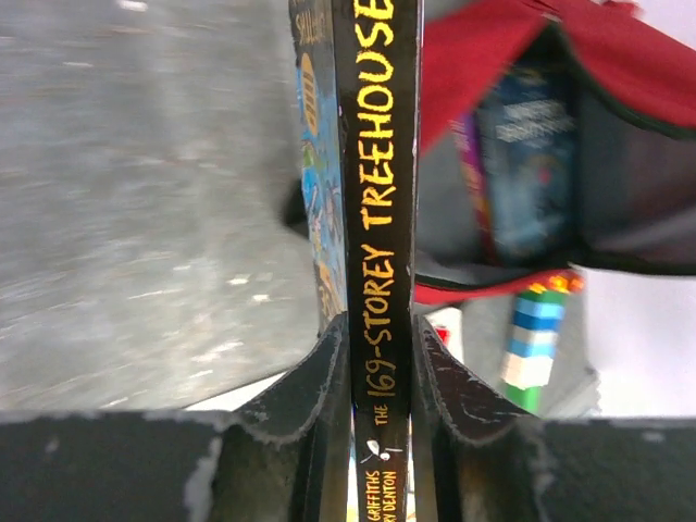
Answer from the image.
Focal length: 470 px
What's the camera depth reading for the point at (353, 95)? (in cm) 9.3 cm.
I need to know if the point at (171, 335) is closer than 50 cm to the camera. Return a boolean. True
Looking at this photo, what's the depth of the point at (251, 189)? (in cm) 38.4 cm.
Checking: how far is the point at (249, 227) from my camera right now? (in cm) 38.7 cm.
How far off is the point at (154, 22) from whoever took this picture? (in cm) 33.0 cm.
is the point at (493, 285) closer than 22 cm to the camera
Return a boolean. False
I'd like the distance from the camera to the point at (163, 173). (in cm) 34.3 cm.
